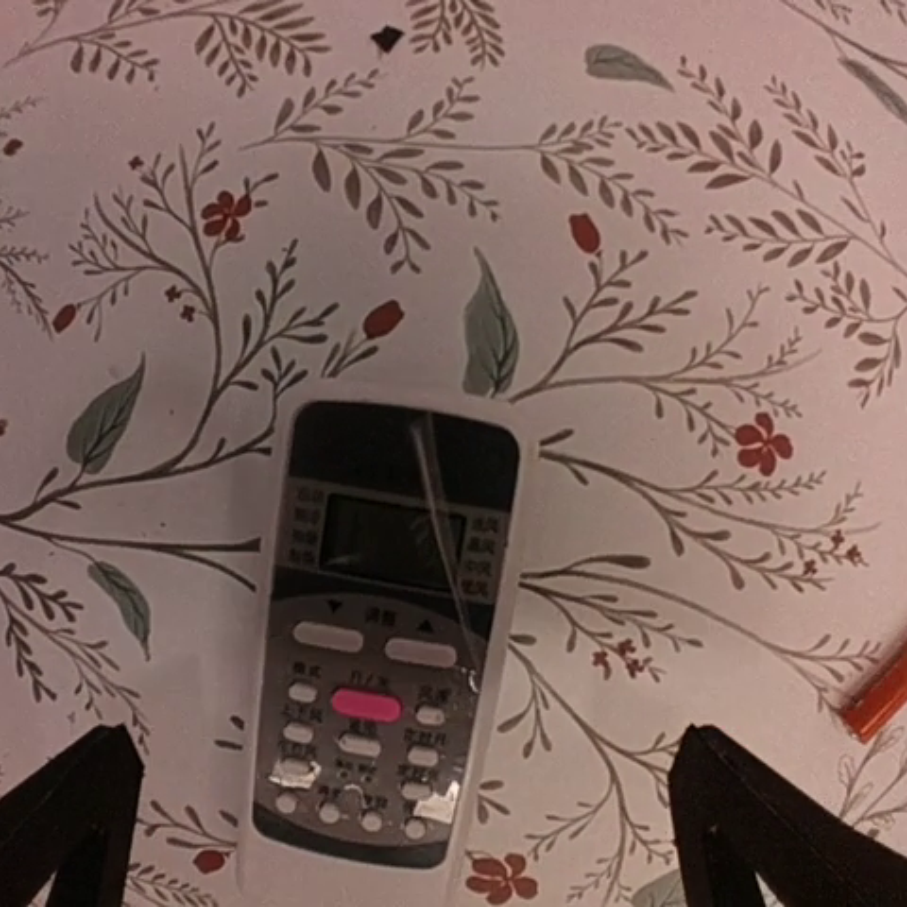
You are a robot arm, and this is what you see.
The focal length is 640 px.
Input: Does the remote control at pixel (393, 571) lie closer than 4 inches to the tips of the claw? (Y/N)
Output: Y.
